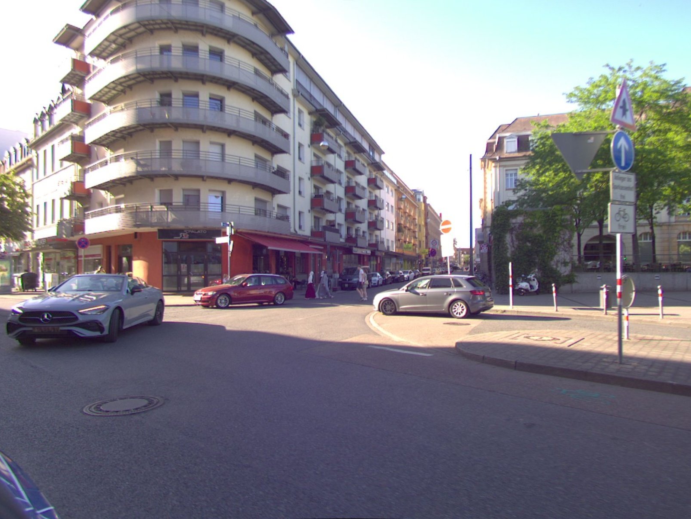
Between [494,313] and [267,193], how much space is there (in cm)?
1943

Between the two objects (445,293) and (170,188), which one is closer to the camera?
(445,293)

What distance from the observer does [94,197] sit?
1200 inches

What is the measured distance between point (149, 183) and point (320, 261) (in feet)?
59.9

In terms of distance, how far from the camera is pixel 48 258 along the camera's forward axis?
125 feet

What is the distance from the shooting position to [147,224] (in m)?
24.0

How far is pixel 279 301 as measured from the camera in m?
19.6

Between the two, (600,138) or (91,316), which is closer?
(600,138)

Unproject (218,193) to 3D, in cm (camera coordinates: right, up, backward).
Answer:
(-773, 390, -2642)

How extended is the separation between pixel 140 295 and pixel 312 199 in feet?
91.6

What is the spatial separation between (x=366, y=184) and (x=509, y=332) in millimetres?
48565

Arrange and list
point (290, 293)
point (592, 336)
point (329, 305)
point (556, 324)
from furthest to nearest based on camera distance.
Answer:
1. point (290, 293)
2. point (329, 305)
3. point (556, 324)
4. point (592, 336)

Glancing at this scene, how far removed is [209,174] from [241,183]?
9.40 ft

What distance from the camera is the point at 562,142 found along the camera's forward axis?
6.54 m

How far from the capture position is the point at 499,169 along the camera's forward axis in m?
63.0

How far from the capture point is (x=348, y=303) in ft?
65.3

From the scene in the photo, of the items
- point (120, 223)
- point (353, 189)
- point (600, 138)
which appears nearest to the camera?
point (600, 138)

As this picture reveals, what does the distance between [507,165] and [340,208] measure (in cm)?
2975

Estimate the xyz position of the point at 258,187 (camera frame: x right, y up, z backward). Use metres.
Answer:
(-5.66, 4.55, -28.02)

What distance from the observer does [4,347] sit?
7.70 meters

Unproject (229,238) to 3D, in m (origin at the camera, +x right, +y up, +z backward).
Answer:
(-5.82, 1.00, -21.71)

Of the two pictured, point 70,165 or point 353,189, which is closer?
point 70,165

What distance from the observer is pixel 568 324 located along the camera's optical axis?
39.0ft
